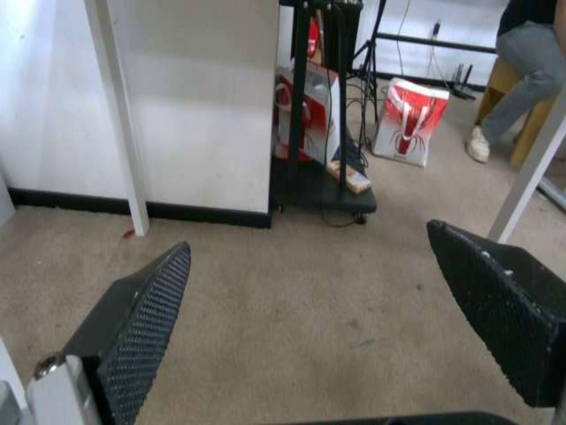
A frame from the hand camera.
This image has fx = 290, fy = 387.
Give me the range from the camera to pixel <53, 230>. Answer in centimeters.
Roughly 93.4 cm
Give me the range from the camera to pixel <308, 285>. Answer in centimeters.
Roughly 88.2 cm
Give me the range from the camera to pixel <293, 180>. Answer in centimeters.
Roughly 109.0 cm
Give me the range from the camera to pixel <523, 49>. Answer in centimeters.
Roughly 153.6 cm
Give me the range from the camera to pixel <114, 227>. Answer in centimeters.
Roughly 97.2 cm
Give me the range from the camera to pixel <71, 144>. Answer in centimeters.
Roughly 90.9 cm
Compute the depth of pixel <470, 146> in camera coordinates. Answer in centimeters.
Roughly 170.1 cm
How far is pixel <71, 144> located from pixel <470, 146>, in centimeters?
Roughly 197.5 cm
